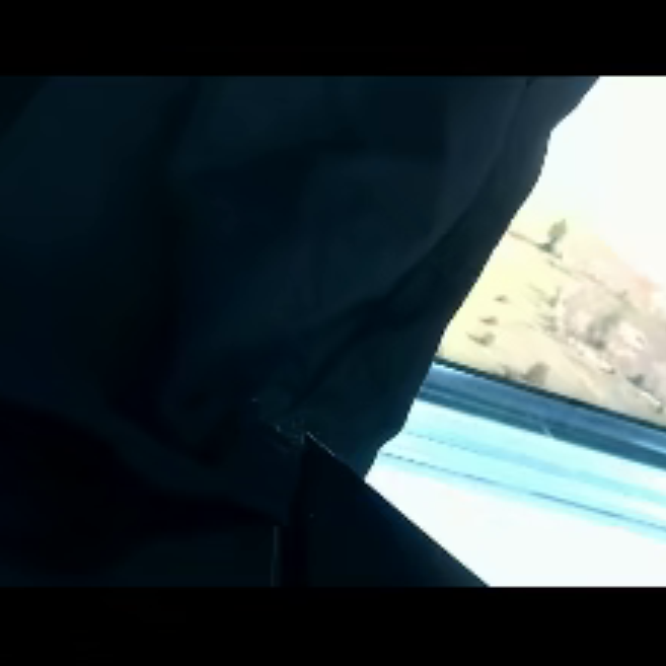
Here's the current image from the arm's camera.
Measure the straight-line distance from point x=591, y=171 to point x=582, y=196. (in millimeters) ~13 mm
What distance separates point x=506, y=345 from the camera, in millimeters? ~407 mm
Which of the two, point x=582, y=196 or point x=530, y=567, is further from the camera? point x=530, y=567
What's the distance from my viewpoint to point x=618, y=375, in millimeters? ~419 mm
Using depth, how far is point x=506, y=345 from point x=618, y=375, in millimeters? ~71 mm
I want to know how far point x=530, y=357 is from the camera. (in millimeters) ~411 mm
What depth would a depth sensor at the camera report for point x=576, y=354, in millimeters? ~412 mm
